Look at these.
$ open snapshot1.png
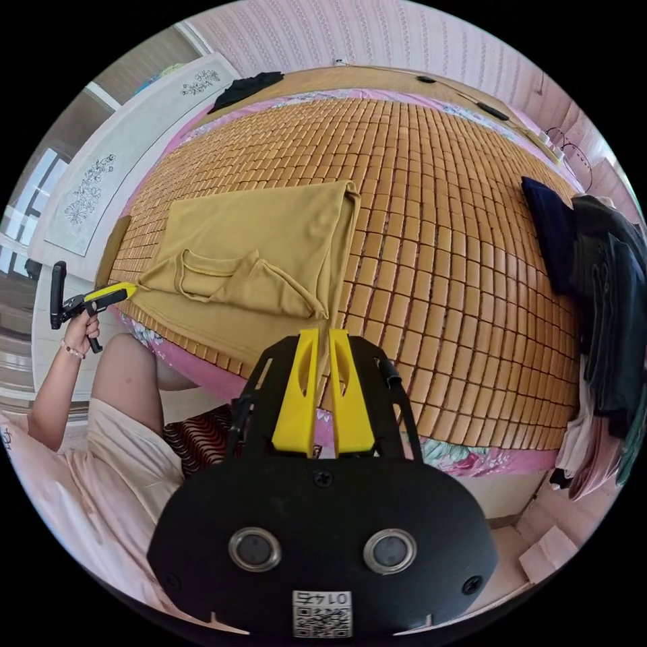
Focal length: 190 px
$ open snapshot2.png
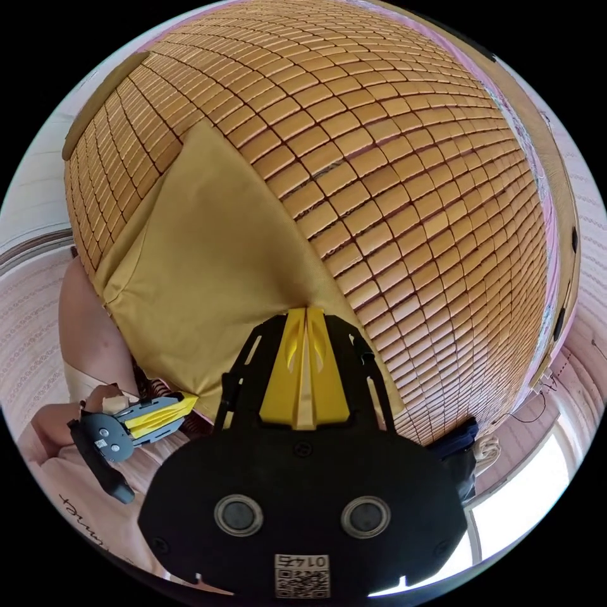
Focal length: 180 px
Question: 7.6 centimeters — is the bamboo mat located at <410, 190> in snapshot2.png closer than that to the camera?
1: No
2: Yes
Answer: 1

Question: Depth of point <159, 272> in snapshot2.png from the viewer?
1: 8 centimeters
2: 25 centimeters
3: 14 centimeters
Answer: 3

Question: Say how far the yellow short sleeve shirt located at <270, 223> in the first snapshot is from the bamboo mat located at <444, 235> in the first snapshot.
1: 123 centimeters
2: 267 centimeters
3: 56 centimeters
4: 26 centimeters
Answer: 4

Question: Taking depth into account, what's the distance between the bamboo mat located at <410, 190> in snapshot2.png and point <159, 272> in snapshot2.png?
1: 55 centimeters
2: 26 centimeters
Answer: 2

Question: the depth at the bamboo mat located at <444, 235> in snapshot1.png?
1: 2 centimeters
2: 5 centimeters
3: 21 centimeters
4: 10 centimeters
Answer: 3

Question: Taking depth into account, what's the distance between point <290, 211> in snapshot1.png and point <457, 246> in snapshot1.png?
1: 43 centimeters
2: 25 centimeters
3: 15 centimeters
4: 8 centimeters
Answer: 2

